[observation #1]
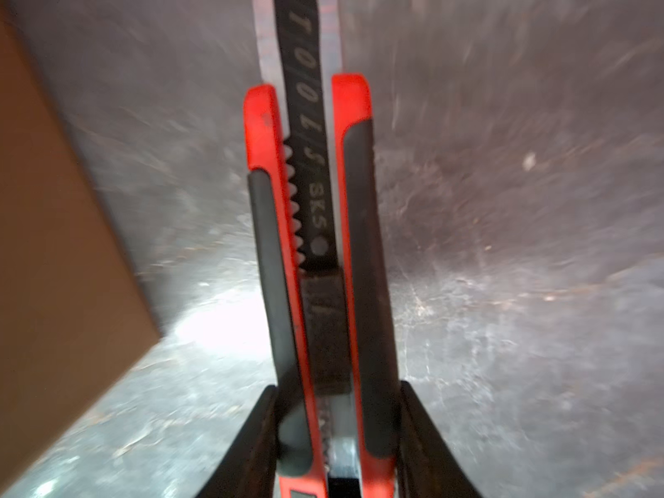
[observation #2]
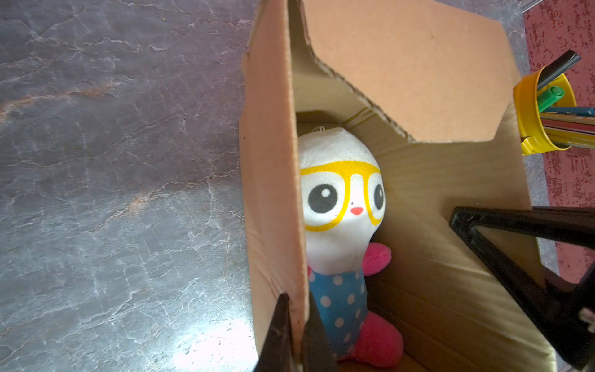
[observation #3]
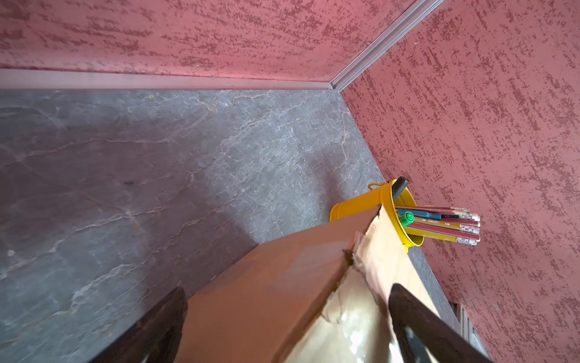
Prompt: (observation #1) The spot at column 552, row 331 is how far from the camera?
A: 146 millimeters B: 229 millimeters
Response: A

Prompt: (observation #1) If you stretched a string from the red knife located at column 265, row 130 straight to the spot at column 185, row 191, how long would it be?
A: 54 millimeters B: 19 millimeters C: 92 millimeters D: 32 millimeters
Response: C

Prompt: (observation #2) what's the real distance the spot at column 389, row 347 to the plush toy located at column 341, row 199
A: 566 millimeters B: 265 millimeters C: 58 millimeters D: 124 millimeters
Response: D

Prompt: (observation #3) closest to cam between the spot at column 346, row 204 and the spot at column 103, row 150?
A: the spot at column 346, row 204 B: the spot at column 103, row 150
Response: B

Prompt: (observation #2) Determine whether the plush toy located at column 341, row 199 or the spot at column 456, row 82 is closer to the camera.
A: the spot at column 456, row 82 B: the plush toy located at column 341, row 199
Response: A

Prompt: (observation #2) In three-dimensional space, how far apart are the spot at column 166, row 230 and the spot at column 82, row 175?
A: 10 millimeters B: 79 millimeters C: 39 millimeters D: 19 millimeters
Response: B

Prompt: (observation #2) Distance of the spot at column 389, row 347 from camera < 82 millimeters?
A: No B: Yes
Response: A

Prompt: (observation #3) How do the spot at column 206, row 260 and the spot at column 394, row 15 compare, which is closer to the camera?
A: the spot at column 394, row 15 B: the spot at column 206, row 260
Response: B

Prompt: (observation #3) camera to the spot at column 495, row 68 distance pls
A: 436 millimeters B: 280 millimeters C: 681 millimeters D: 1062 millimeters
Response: A

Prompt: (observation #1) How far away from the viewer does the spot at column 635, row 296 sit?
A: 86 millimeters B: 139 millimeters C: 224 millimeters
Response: B

